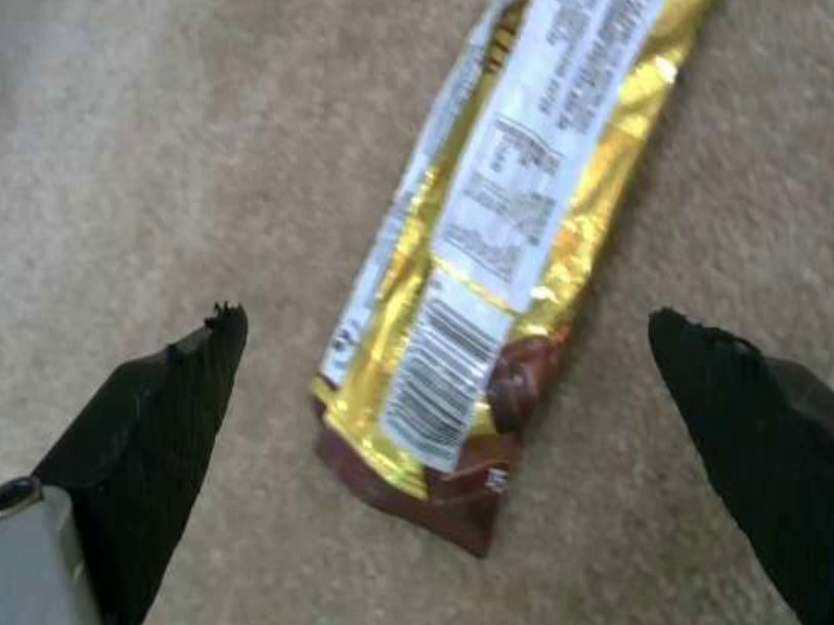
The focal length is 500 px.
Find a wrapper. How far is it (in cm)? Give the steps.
Location: (432, 383)
Opposite edges: (408, 172), (599, 253)
Size in the image = sqrt((599 - 408)^2 + (253 - 172)^2) = 207 px
Real size ≈ 6.4 cm
Distance from the camera = focal length * real size / size in the image = 500 * 6.4 / 207 = 15.5 cm
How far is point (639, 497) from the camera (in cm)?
13.5
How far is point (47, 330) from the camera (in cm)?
25.4
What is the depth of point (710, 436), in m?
0.102
